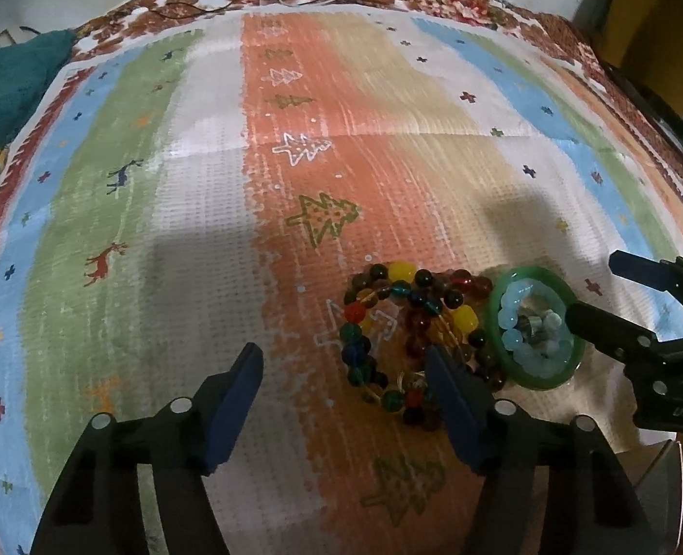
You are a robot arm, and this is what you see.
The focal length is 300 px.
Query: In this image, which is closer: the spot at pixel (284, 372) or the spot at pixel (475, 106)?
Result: the spot at pixel (284, 372)
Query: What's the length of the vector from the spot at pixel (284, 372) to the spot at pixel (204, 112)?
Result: approx. 22.4 cm
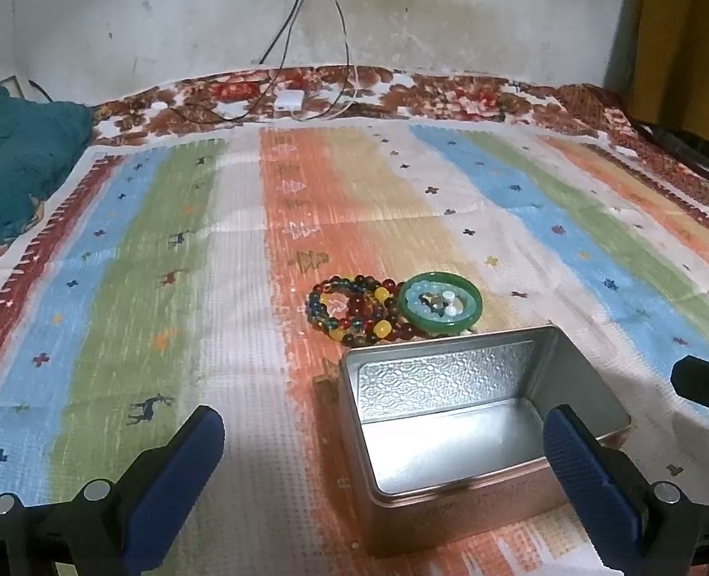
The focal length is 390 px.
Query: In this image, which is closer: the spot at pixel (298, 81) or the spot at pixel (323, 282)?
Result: the spot at pixel (323, 282)
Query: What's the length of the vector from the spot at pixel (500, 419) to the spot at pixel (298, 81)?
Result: approx. 101.5 cm
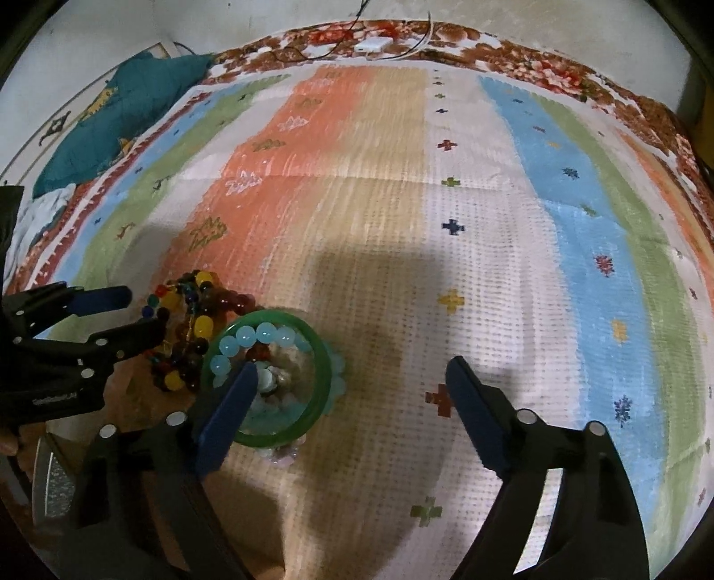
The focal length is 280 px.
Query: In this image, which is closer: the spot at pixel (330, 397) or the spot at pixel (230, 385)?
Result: the spot at pixel (230, 385)
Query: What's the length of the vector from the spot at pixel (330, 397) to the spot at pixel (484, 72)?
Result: approx. 65.1 cm
